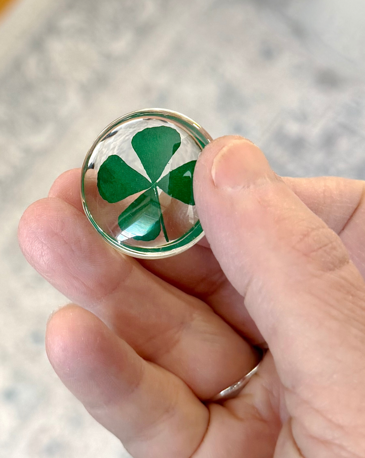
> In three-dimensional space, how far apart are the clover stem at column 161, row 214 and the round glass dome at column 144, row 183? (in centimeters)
0.7
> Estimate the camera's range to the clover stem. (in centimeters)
15.0
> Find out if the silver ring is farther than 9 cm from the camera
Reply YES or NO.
YES
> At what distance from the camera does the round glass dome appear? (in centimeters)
15.0
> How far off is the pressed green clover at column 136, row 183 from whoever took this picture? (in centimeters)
15.0
